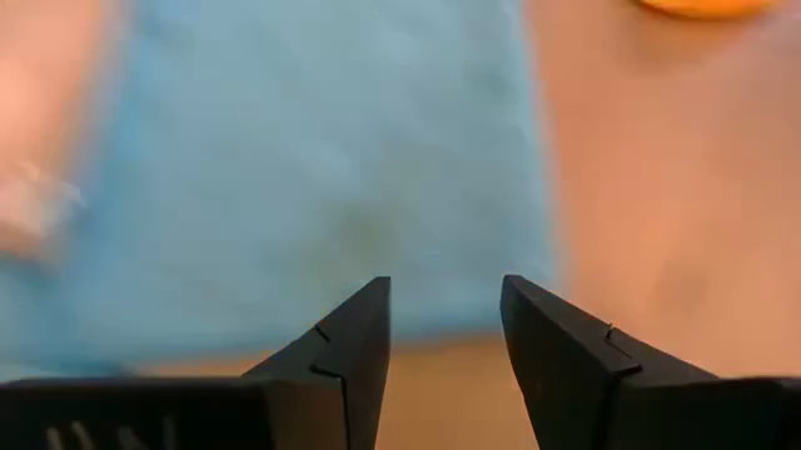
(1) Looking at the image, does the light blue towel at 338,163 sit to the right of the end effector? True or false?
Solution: False
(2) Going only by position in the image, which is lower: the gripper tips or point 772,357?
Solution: Point 772,357 is lower in the image.
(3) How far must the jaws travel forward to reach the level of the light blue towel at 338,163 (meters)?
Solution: Around 0.069 meters to go.
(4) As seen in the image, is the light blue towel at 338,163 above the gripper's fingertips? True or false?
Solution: True.
